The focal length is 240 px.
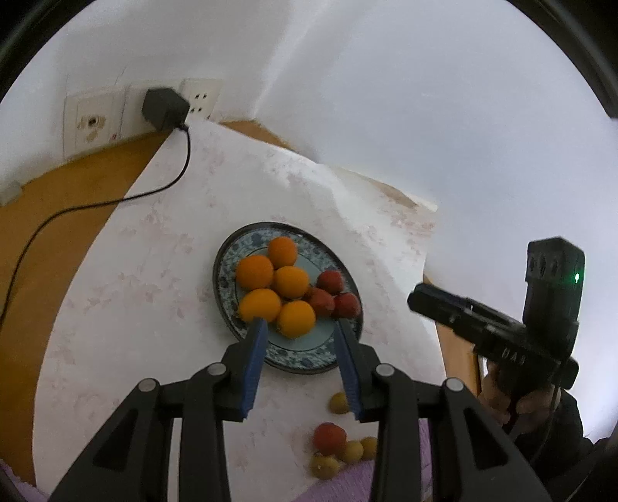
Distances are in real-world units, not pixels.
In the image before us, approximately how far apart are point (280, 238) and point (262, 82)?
0.378 m

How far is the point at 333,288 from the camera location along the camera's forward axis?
25.8 cm

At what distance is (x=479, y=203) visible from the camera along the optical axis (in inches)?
13.67

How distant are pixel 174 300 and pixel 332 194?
1.135 ft

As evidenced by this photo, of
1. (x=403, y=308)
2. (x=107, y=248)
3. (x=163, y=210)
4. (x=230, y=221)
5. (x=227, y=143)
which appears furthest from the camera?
(x=403, y=308)

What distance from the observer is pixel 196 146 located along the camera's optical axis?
0.911 feet

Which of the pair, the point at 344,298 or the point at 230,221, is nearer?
the point at 344,298

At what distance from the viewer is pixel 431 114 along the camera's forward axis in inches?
12.34

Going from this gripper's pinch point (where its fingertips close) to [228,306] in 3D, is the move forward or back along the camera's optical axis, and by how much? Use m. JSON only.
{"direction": "forward", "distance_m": 0.070}

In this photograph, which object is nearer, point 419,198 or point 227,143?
point 227,143

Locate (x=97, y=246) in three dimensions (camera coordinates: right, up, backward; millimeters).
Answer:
(-193, 17, -163)

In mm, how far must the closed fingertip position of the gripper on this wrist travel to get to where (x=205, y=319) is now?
103

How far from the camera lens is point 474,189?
34.2cm

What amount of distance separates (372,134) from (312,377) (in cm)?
41.8

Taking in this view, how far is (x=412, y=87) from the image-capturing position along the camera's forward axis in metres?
0.302

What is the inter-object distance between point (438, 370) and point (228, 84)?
24.58 inches

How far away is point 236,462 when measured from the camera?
5.19 inches

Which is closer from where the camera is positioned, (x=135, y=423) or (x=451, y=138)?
(x=135, y=423)

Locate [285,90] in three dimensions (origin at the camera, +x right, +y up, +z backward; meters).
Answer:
(-0.032, 0.374, -0.408)

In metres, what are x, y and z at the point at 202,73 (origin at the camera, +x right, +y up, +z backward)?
(-0.153, 0.300, -0.256)

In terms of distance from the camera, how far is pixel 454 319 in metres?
0.141

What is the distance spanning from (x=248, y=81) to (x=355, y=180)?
300mm

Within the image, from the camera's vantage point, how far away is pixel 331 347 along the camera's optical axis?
235mm

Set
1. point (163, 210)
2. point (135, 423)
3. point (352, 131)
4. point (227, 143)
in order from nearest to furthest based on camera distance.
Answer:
point (135, 423)
point (163, 210)
point (227, 143)
point (352, 131)

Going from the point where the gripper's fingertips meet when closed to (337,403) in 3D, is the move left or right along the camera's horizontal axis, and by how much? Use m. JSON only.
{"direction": "right", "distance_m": 0.035}

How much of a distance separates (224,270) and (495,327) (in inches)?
8.97

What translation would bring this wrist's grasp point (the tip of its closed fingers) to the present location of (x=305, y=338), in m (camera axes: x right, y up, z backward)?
(0.005, -0.040, -0.100)
